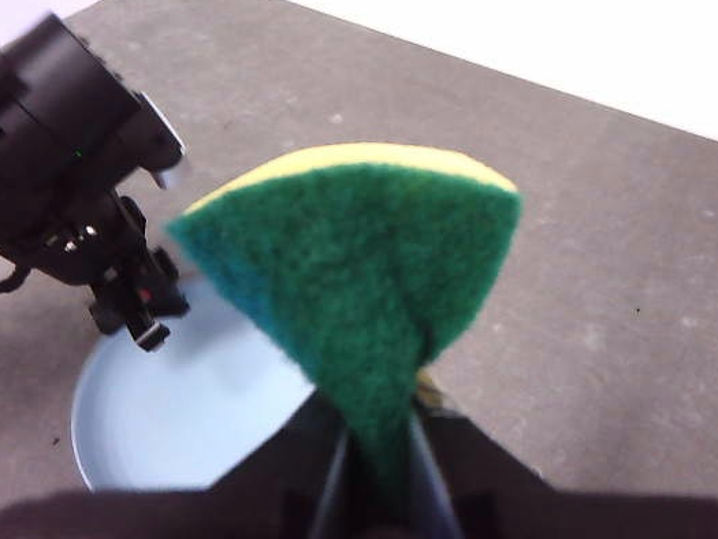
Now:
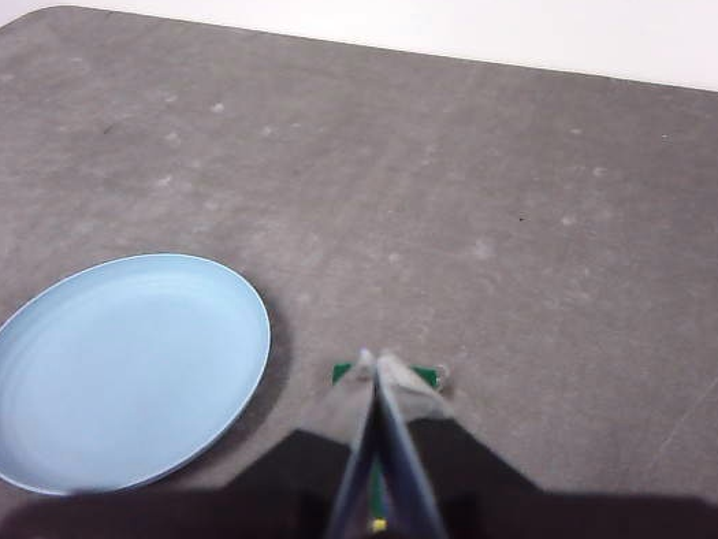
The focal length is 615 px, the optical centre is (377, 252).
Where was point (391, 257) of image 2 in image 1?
[496, 328]
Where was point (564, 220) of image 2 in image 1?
[684, 320]
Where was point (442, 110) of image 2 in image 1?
[566, 161]
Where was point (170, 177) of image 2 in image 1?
hidden
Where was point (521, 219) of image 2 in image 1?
[638, 310]
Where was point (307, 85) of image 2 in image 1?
[428, 107]
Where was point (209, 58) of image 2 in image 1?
[333, 57]
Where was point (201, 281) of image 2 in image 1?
hidden
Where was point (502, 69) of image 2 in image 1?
[636, 122]
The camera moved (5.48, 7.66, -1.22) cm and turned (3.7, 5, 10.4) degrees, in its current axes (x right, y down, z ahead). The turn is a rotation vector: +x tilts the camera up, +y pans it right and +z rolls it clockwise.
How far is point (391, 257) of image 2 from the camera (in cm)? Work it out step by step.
Match in image 1: (496, 328)
Lens distortion: small
Without the rotation = (496, 328) rotated by (-3.7, -5, -10.4) degrees = (457, 349)
Shift in y = 349 - 257 = 92 px
Pixels from centre = 349 - 252 = 97 px
Depth = (focal length * move down - pixels from centre * move ahead) / shift = (615 * 7.66 - 97 * (-1.22)) / 92 = (4710.9 - (-118.34)) / 92 = 4829.24 / 92 = 52.5 cm
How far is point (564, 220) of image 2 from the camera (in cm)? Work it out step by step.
Match in image 1: (684, 320)
Lens distortion: small
Without the rotation = (684, 320) rotated by (-3.7, -5, -10.4) degrees = (632, 307)
Shift in y = 307 - 220 = 87 px
Pixels from centre = 307 - 252 = 55 px
Depth = (focal length * move down - pixels from centre * move ahead) / shift = (615 * 7.66 - 55 * (-1.22)) / 87 = (4710.9 - (-67.1)) / 87 = 4778 / 87 = 54.9 cm
